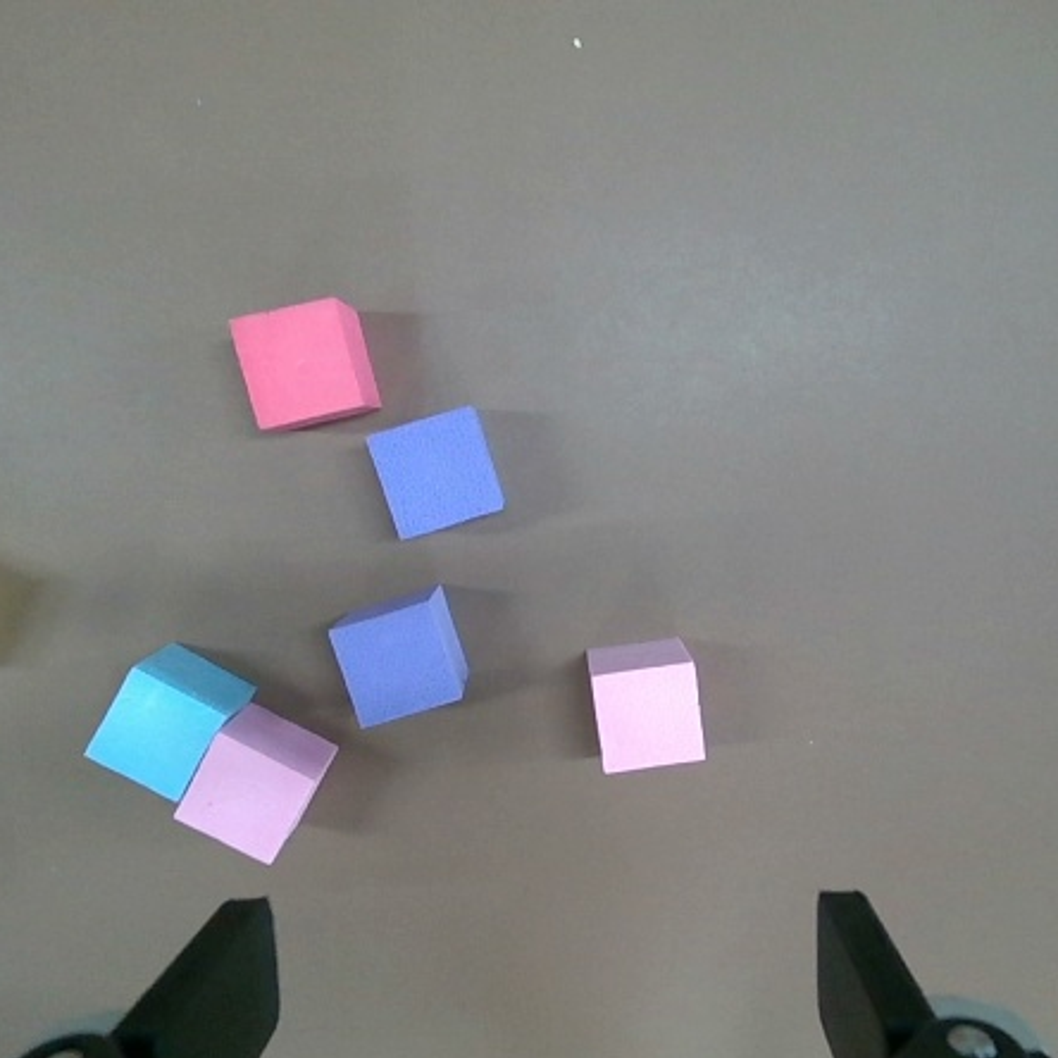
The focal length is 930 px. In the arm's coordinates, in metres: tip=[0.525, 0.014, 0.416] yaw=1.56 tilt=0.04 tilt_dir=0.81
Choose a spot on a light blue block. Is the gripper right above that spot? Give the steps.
Light blue block: at (177, 696)
Spot straight below the gripper: (563, 573)
Offset right in the picture ~ -0.220 m
Offset up in the picture ~ -0.058 m
Picture right, in the arm's axes = (cos(yaw), sin(yaw)) = (cos(1.56), sin(1.56)) = (0.011, 1.000)
Picture up, in the arm's axes = (-sin(yaw), cos(yaw)) = (-1.000, 0.011)
Move = offset right * picture right + offset up * picture up = -0.220 * (0.011, 1.000) + (-0.058) * (-1.000, 0.011) = (0.056, -0.221) m
New position = tip + move = (0.525, 0.014) + (0.056, -0.221) = (0.581, -0.207) m
Distance to move = sqrt(0.056**2 + (-0.221)**2) = 0.228 m
Lined up (within 0.02 m)? 0.228 >= 0.02, so no
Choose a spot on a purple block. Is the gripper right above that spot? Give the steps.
Purple block: at (642, 680)
Spot straight below the gripper: (563, 573)
Offset right in the picture ~ 0.045 m
Offset up in the picture ~ -0.056 m
Picture right, in the arm's axes = (cos(yaw), sin(yaw)) = (cos(1.56), sin(1.56)) = (0.011, 1.000)
Picture up, in the arm's axes = (-sin(yaw), cos(yaw)) = (-1.000, 0.011)
Move = offset right * picture right + offset up * picture up = 0.045 * (0.011, 1.000) + (-0.056) * (-1.000, 0.011) = (0.056, 0.044) m
New position = tip + move = (0.525, 0.014) + (0.056, 0.044) = (0.581, 0.058) m
Distance to move = sqrt(0.056**2 + 0.044**2) = 0.071 m
Lined up (within 0.02 m)? 0.071 >= 0.02, so no
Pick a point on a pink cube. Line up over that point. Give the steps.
Pink cube: at (303, 356)
Spot straight below the gripper: (563, 573)
Offset right in the picture ~ -0.136 m
Offset up in the picture ~ 0.130 m
Picture right, in the arm's axes = (cos(yaw), sin(yaw)) = (cos(1.56), sin(1.56)) = (0.011, 1.000)
Picture up, in the arm's axes = (-sin(yaw), cos(yaw)) = (-1.000, 0.011)
Move = offset right * picture right + offset up * picture up = -0.136 * (0.011, 1.000) + 0.130 * (-1.000, 0.011) = (-0.131, -0.135) m
New position = tip + move = (0.525, 0.014) + (-0.131, -0.135) = (0.394, -0.121) m
Distance to move = sqrt((-0.131)**2 + (-0.135)**2) = 0.188 m
Lined up before moving (within 0.02 m)? 0.188 >= 0.02, so no
